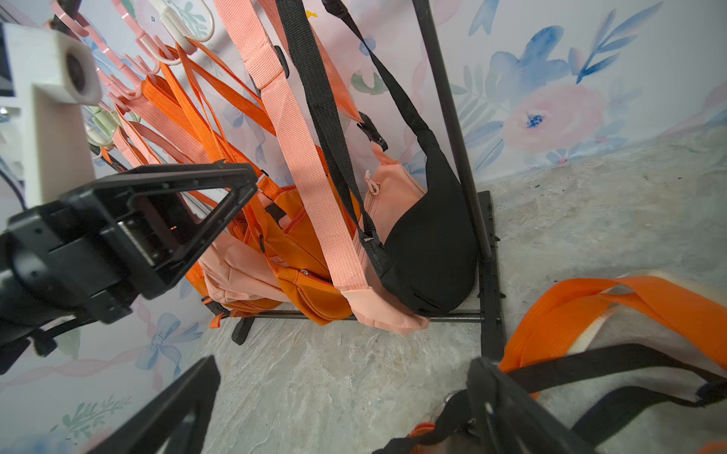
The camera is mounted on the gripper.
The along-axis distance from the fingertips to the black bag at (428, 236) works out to 28.8 cm.
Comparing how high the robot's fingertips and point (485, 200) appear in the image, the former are lower.
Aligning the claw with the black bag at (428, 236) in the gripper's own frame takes 12.4 cm to the right and 10.2 cm down.
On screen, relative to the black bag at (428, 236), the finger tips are lower.
